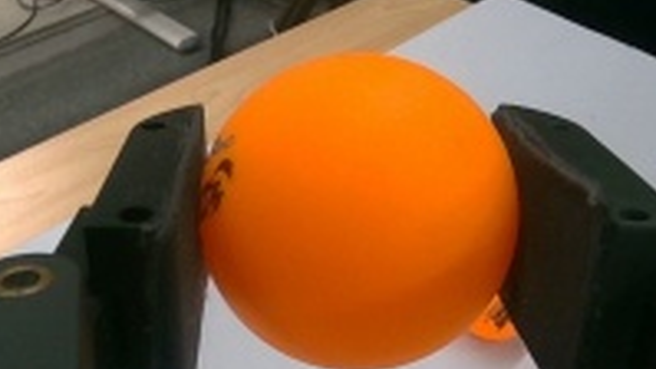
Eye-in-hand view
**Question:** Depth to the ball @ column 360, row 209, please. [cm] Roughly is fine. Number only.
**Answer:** 9

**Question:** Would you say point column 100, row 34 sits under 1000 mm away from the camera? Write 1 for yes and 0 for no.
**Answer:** 0

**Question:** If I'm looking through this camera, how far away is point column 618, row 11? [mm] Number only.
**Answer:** 1344

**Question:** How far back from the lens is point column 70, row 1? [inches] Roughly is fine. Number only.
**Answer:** 81

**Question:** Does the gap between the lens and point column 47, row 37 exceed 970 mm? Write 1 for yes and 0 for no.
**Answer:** 1

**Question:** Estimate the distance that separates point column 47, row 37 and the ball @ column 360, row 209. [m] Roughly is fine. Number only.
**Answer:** 2.01

